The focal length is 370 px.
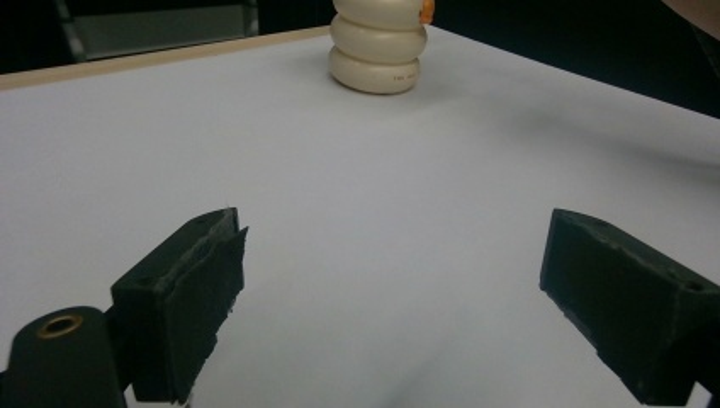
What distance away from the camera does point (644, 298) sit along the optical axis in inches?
2.68

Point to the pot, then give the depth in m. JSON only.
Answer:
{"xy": [379, 51], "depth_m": 0.358}

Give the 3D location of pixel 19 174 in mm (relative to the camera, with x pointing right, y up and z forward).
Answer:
(-217, 19, 234)

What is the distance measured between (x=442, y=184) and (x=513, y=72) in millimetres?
315

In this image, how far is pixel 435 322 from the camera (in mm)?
192

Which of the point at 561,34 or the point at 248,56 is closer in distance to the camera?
the point at 248,56

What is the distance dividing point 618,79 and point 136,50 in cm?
164.0

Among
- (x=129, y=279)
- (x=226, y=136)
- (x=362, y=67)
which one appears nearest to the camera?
(x=129, y=279)

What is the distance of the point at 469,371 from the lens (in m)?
0.17

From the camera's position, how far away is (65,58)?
1339 millimetres

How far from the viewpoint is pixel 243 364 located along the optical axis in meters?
0.16

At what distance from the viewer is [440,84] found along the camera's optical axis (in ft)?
1.45

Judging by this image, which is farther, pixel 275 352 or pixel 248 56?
pixel 248 56

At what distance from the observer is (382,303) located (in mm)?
197

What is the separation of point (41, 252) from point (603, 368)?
0.30 meters

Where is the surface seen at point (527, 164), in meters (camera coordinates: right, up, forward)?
(0.148, 0.036, 0.326)

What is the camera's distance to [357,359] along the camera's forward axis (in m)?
0.17

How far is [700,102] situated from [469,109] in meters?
0.39
